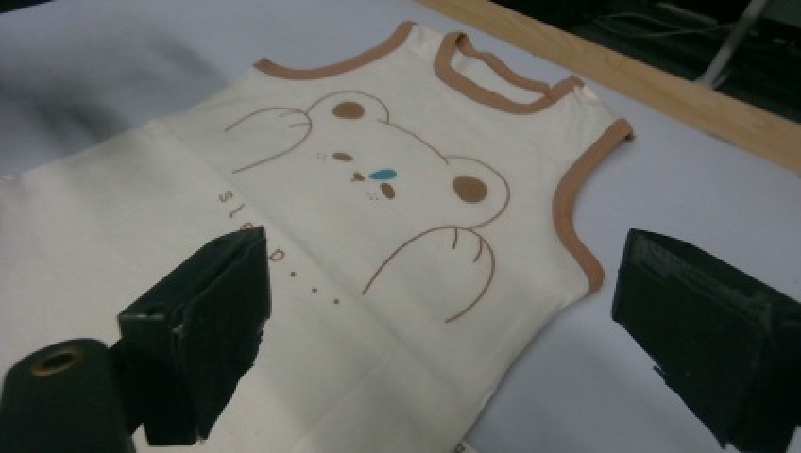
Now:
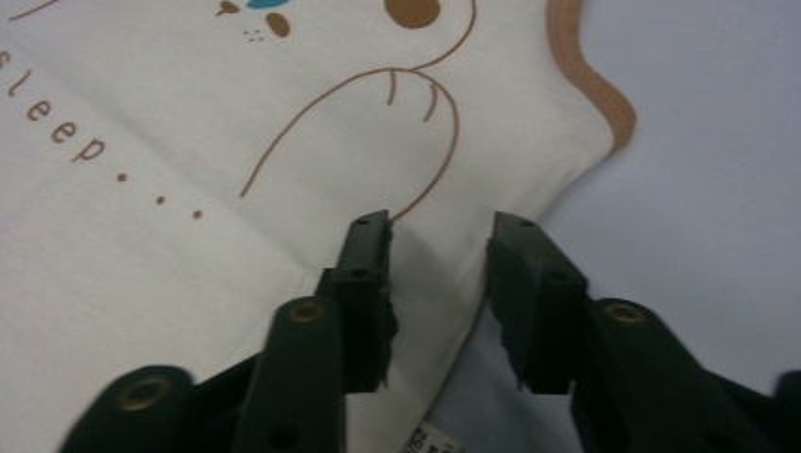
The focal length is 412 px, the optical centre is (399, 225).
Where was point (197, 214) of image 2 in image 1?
[336, 301]
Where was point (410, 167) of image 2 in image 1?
[464, 288]
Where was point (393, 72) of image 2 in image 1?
[456, 229]
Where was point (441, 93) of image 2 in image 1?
[485, 245]
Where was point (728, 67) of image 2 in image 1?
hidden
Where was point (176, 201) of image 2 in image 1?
[324, 292]
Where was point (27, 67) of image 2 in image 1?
[242, 201]
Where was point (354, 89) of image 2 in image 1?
[432, 237]
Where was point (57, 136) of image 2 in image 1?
hidden
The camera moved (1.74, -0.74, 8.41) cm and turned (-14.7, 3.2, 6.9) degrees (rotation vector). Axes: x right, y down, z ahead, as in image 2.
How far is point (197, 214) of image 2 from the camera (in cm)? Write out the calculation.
Same point in image 1: (336, 301)
Lens distortion: small
With the camera's turn undone = (336, 301) rotated by (14.7, -3.2, -6.9) degrees = (317, 203)
Parallax in x = 317 - 197 = 120 px
Pixels from centre = 317 - 399 = -82 px
Depth = (focal length * move right - pixels from centre * move ahead) / parallax = (412 * 1.74 - (-82) * 8.41) / 120 = (716.88 - (-689.62)) / 120 = 1406.5 / 120 = 11.7 cm
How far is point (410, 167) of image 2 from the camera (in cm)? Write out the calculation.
Same point in image 1: (464, 288)
Lens distortion: small
With the camera's turn undone = (464, 288) rotated by (14.7, -3.2, -6.9) degrees = (441, 175)
Parallax in x = 441 - 410 = 31 px
Pixels from centre = 441 - 399 = 42 px
Depth = (focal length * move right - pixels from centre * move ahead) / parallax = (412 * 1.74 - 42 * 8.41) / 31 = (716.88 - 353.22) / 31 = 363.66 / 31 = 11.7 cm
